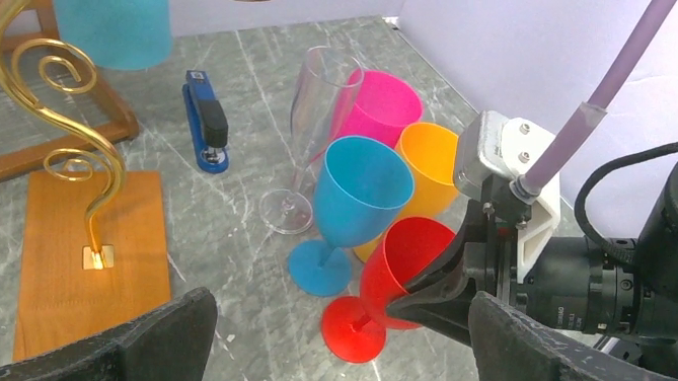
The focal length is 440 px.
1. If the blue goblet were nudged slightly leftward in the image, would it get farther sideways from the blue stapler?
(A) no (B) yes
(A)
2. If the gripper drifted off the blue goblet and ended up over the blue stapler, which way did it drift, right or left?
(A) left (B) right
(A)
